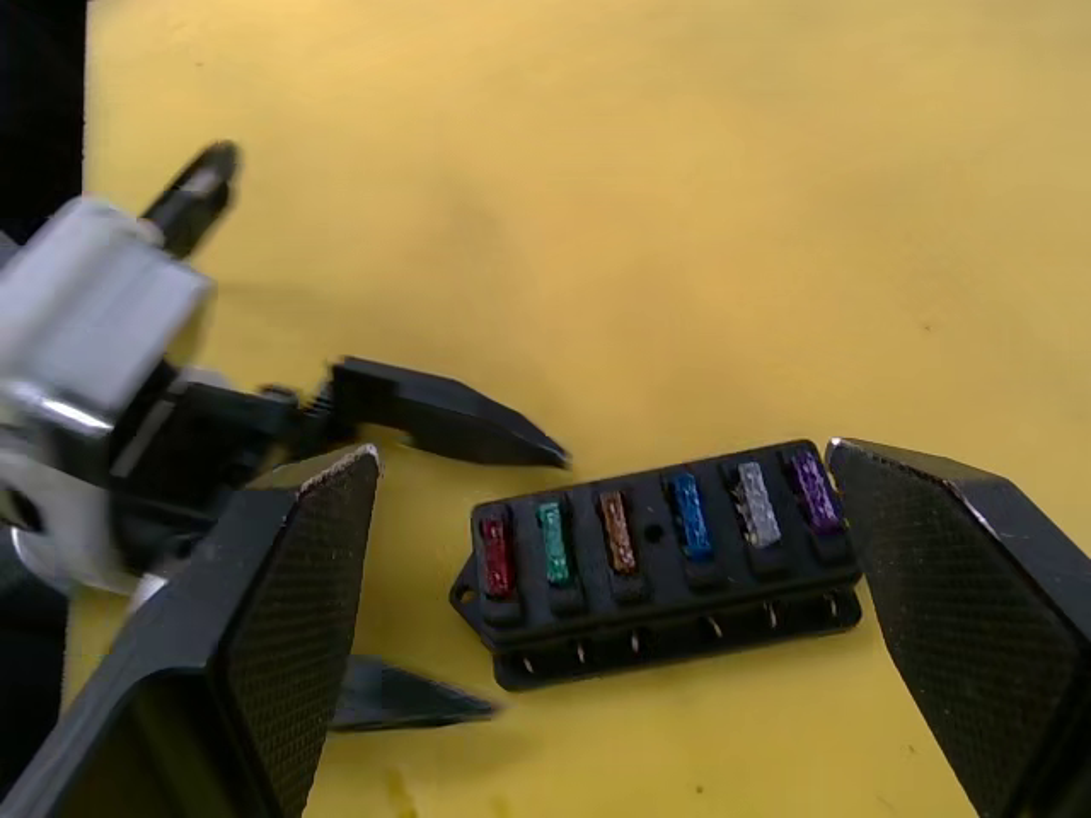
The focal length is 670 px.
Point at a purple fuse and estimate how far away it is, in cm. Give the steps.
Location: (824, 518)
Opposite edges: (801, 452), (827, 531)
Span in pixels = √((827 - 801)² + (531 - 452)²) = 83 px
Physical span ≈ 2.1 cm
Distance = focal length · physical span / span in pixels = 670 · 2.1 / 83 = 17.0 cm
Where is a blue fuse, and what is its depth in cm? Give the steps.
Location: (684, 484)
Opposite edges: (679, 474), (700, 562)
Span in pixels = √((700 - 679)² + (562 - 474)²) = 90 px
Physical span ≈ 2.2 cm
Distance = focal length · physical span / span in pixels = 670 · 2.2 / 90 = 16.4 cm
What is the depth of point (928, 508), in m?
0.077
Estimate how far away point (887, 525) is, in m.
0.087
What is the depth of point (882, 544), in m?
0.089
